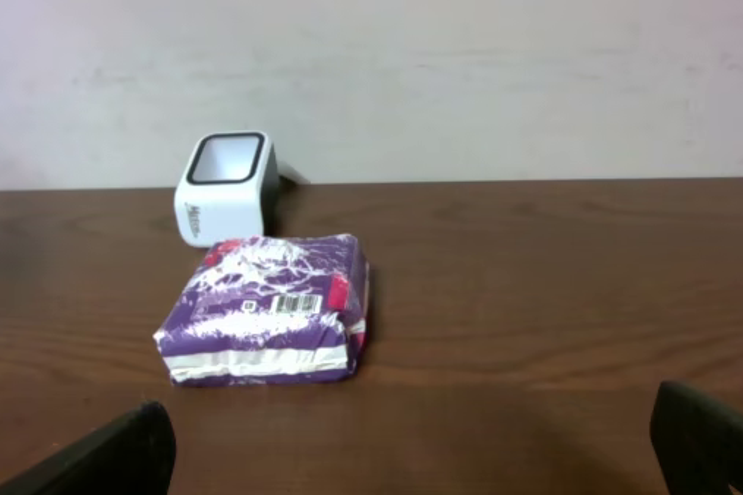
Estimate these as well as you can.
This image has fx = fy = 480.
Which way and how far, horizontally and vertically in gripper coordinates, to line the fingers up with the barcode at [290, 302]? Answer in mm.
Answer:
Move the gripper 73 millimeters to the left and 82 millimeters down.
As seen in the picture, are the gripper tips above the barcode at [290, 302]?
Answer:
No.
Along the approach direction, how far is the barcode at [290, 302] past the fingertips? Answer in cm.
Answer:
The barcode at [290, 302]: 20.0 centimeters.
